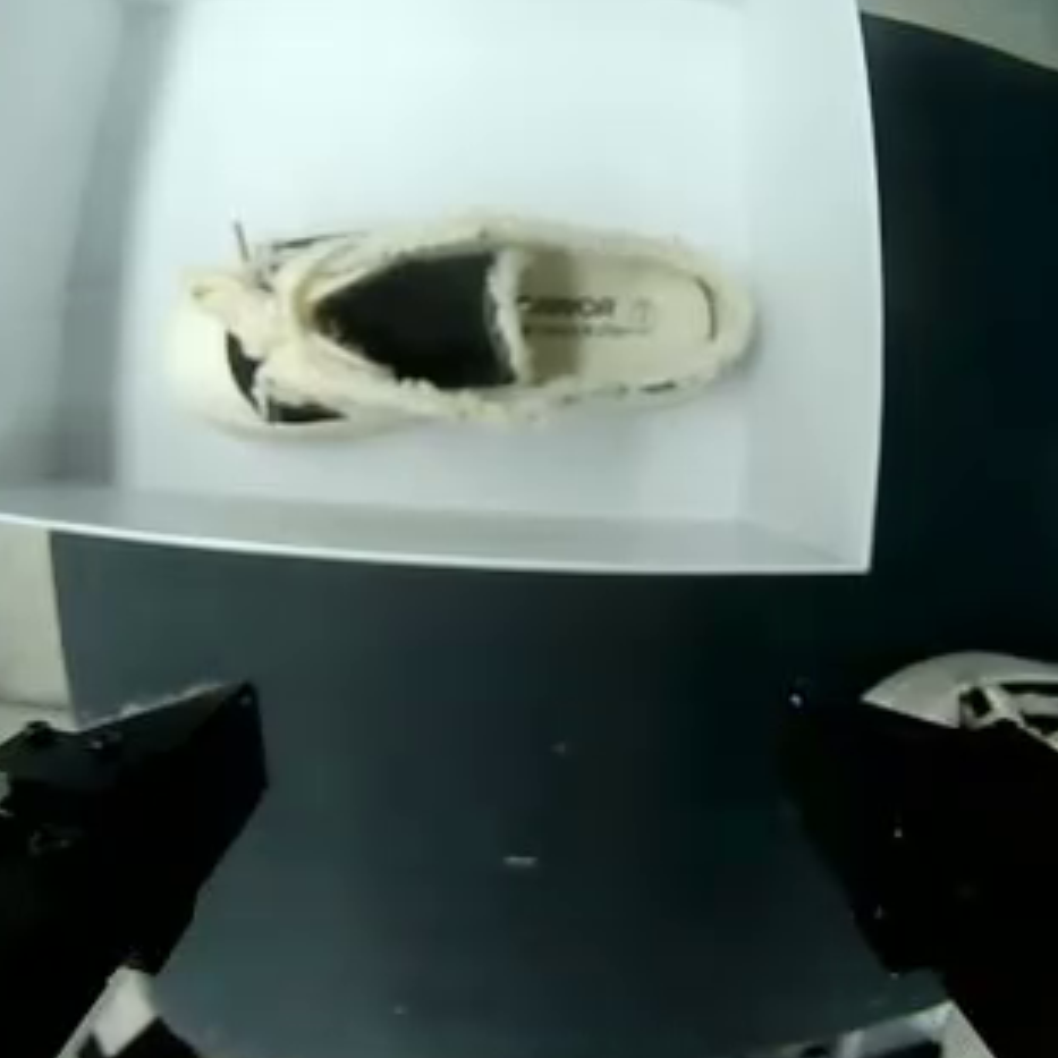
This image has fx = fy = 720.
width of the shoe at (501, 324) (inches)	3
deeper of the white shoebox and the shoe at (501, 324)	white shoebox
